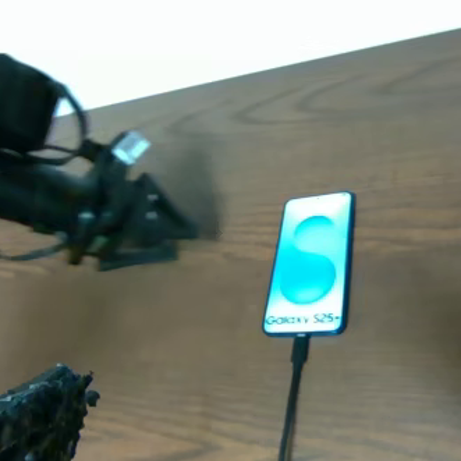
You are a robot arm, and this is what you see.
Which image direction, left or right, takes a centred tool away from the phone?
Left.
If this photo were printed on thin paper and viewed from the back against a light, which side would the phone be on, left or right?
Left.
